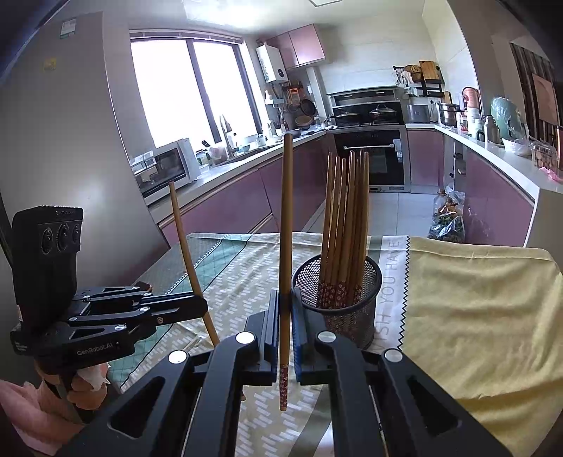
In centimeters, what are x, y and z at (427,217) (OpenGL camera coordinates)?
(131.2, 24.0, -163.7)

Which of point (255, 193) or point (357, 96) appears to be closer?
point (255, 193)

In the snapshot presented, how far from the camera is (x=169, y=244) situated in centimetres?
79.1

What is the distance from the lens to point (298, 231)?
5.887 feet

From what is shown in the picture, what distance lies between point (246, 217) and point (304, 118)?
2.040 meters

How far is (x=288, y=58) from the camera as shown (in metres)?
1.993

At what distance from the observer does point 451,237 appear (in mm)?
998

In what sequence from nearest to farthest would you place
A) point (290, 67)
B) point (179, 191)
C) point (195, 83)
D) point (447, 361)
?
point (447, 361), point (179, 191), point (195, 83), point (290, 67)

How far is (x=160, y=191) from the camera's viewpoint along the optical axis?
3.017 ft

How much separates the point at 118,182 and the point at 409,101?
2.858 metres

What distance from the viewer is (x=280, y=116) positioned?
2.244m

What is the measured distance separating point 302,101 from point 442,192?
2.126 metres

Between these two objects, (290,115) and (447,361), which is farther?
(290,115)

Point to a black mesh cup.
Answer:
(352, 318)

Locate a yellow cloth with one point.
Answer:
(475, 316)

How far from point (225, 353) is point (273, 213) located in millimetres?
1386

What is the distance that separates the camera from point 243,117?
2.083 metres

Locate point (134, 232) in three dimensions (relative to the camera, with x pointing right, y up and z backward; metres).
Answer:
(-0.480, 0.036, -0.580)

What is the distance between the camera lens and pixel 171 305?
0.139 metres
